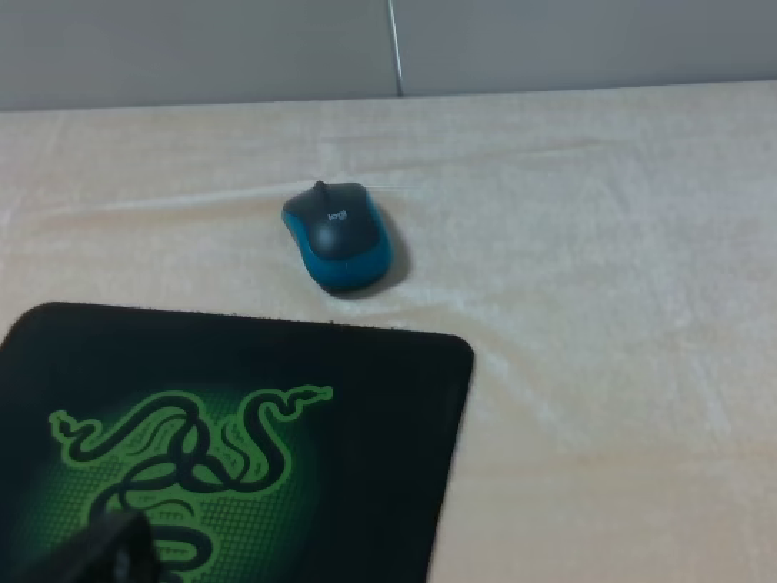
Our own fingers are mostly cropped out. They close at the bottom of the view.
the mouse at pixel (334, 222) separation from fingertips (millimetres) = 412
